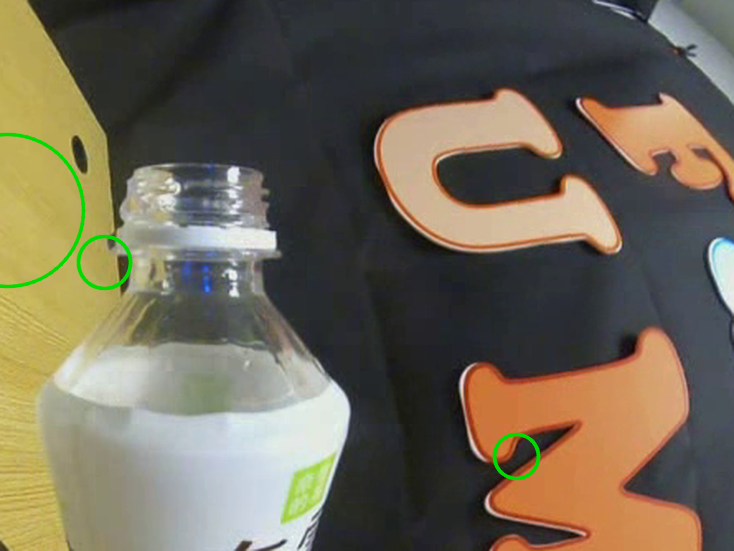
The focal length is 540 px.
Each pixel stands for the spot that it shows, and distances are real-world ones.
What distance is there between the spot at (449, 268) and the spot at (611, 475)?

approx. 12.2 inches

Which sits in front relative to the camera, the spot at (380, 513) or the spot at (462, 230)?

the spot at (380, 513)

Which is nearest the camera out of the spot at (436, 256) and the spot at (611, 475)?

the spot at (611, 475)

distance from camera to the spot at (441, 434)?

approx. 19.9 inches

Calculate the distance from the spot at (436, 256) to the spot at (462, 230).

approx. 2.0 inches

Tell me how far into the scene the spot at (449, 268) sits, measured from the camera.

approx. 23.5 inches

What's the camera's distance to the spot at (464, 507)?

approx. 18.6 inches

